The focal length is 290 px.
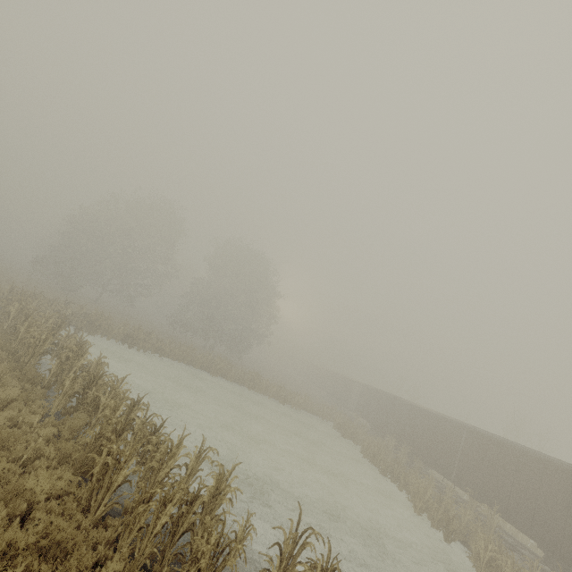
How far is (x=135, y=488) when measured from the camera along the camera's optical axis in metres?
7.60

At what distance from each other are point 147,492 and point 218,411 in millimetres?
15127

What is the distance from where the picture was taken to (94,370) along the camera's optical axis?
40.3ft

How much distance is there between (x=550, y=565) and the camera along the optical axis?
41.5ft

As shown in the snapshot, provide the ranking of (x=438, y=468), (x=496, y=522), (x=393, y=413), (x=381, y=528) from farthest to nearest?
(x=393, y=413) > (x=438, y=468) > (x=496, y=522) > (x=381, y=528)

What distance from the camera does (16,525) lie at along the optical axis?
16.1 feet

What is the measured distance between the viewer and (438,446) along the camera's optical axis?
68.4 feet

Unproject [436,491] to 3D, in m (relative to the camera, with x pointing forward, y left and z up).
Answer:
(19.62, -10.33, -14.07)

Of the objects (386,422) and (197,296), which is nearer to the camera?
(386,422)

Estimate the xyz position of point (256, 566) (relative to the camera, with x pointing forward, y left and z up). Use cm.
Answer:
(715, 75, -701)

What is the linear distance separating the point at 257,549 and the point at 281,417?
62.8 ft

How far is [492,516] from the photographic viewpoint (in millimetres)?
14805

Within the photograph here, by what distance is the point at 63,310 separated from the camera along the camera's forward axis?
21047 millimetres

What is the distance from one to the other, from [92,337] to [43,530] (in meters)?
21.1

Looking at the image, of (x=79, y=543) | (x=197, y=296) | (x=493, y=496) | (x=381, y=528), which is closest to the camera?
(x=79, y=543)

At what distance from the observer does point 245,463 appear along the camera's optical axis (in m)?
13.1

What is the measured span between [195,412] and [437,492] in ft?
56.4

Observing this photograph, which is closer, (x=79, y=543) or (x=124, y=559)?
(x=79, y=543)

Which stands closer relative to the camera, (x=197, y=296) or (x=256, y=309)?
(x=256, y=309)
